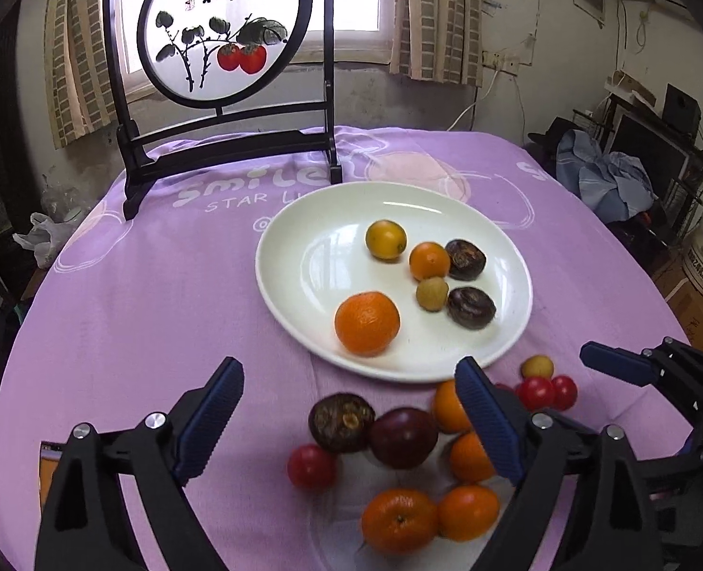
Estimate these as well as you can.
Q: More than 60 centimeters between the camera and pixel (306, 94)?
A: yes
